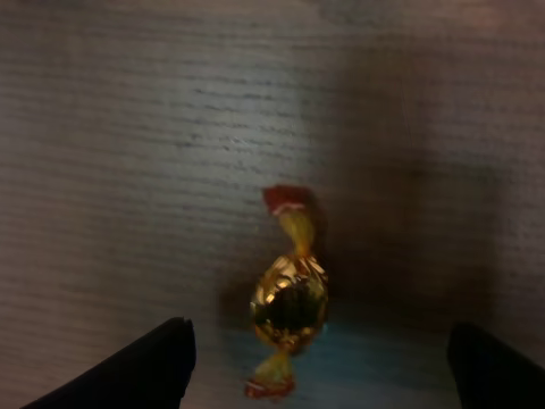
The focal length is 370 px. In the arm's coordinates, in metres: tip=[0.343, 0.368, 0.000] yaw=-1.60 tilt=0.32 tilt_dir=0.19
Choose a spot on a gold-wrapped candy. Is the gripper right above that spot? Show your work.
Gold-wrapped candy: at (291, 301)
Spot straight below the gripper: (327, 322)
Gap right in the image: about -0.009 m
Gap up in the image: about 0.008 m
Image right, in the arm's axes = (cos(yaw), sin(yaw)) = (cos(-1.60), sin(-1.60)) = (-0.029, -1.000)
Image up, in the arm's axes = (-sin(yaw), cos(yaw)) = (1.000, -0.029)
Move = gap right * image right + gap up * image up = -0.009 * (-0.029, -1.000) + 0.008 * (1.000, -0.029) = (0.008, 0.009) m
Goal = tip + move = (0.343, 0.368) + (0.008, 0.009) = (0.351, 0.377) m
Length of the move = sqrt(0.008^2 + 0.009^2) = 0.012 m
Lined up (within 0.02 m)? 0.012 < 0.02, so yes
